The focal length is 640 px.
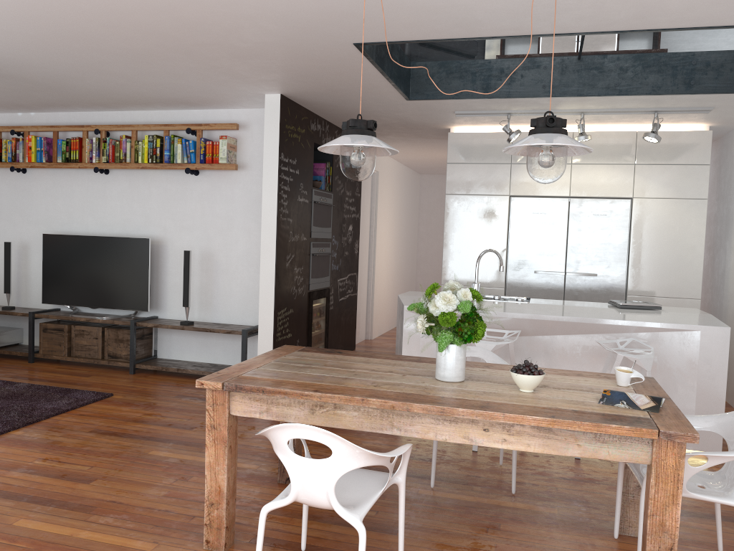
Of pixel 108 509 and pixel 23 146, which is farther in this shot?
pixel 23 146

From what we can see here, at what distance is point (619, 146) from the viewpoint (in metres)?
5.96

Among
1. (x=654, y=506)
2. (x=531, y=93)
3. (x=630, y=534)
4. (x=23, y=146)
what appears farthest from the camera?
(x=23, y=146)

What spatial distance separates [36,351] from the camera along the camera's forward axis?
20.6 ft

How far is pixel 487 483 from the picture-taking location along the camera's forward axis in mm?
3577

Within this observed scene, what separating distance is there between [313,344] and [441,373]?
3.60 metres

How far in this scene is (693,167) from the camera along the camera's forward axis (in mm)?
5796

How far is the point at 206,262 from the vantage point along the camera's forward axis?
6.09 metres

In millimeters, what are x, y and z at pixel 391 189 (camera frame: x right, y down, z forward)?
(344, -1226, 9099)

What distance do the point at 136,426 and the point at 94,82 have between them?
8.98ft

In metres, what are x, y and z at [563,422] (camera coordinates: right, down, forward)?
(0.69, 0.52, 2.24)

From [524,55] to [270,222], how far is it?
2413mm

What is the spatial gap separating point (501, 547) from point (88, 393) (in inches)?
143

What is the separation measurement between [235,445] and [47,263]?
4559mm

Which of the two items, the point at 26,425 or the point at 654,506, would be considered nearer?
the point at 654,506

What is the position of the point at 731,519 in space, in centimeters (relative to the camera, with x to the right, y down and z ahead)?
(185, 123, 322)

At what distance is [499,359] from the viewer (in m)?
3.83

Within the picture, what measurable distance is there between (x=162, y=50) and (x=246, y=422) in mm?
2585

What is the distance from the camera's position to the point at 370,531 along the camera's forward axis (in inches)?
115

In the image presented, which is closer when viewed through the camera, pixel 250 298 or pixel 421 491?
pixel 421 491

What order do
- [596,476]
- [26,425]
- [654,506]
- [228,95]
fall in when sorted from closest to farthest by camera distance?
[654,506] < [596,476] < [26,425] < [228,95]

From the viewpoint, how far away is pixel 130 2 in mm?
3261

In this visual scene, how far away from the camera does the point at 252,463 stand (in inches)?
148
